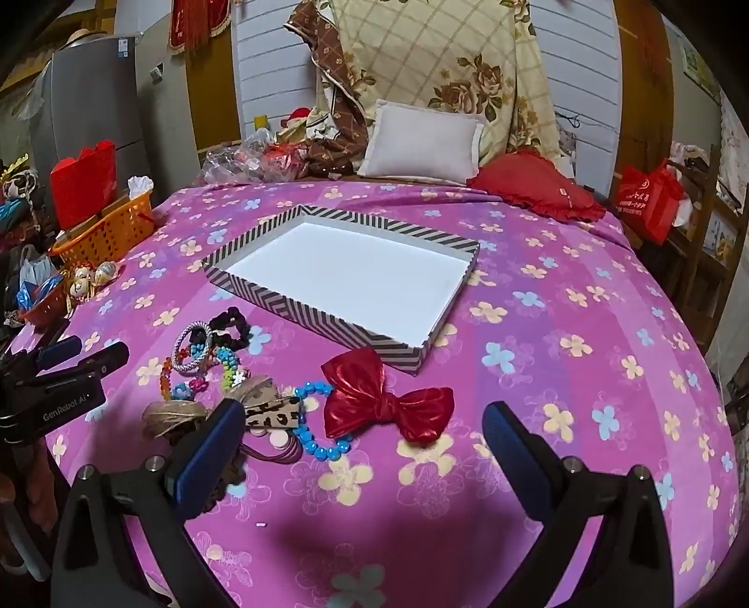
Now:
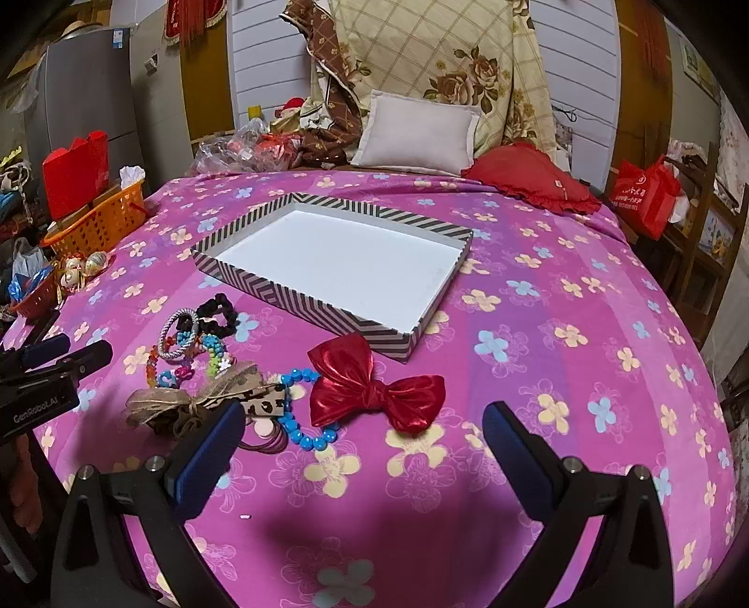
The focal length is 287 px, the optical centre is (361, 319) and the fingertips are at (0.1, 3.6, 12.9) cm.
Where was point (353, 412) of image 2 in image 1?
[366, 424]
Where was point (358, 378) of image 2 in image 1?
[370, 390]
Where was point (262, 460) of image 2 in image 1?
[278, 470]
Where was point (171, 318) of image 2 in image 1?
[184, 331]
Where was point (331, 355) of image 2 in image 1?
[344, 368]
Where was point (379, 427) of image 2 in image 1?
[391, 437]
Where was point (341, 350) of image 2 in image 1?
[353, 364]
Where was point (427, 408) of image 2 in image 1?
[436, 419]
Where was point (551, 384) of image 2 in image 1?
[556, 394]
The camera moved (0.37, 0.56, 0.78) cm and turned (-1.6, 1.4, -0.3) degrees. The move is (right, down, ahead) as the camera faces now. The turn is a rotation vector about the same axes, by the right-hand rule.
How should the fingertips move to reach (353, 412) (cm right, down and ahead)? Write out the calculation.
Same point in image 1: (366, 424)
Lens distortion: small
Corrected for the turn = (366, 424) rotated by (1.6, -1.4, 0.3) degrees = (358, 415)
Parallax in x = 358 - 353 = 5 px, too small to triangulate
Estimated depth ~ 20.9 cm
Right of the camera ~ -0.6 cm
Down from the camera ~ 7.0 cm
Offset = (right, down, depth) - fingertips = (-0.6, 7.0, 20.9) - (0.1, 3.6, 12.9) = (-0.7, 3.4, 8.0) cm
Would the fingertips close on that exact spot? no
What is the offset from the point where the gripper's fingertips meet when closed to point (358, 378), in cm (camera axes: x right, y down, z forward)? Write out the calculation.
Same point in image 1: (370, 390)
Lens distortion: small
Corrected for the turn = (370, 390) rotated by (1.6, -1.4, 0.3) degrees = (363, 382)
Parallax in x = 363 - 358 = 5 px, too small to triangulate
Estimated depth ~ 20.9 cm
Right of the camera = (x - centre x) * depth / focal length = (358 - 361) * 20.9 / 287 = -0.2 cm
Down from the camera = (y - centre y) * depth / focal length = (378 - 319) * 20.9 / 287 = 4.3 cm
Offset = (right, down, depth) - fingertips = (-0.2, 4.3, 20.9) - (0.1, 3.6, 12.9) = (-0.3, 0.7, 8.0) cm
Would the fingertips close on that exact spot? no
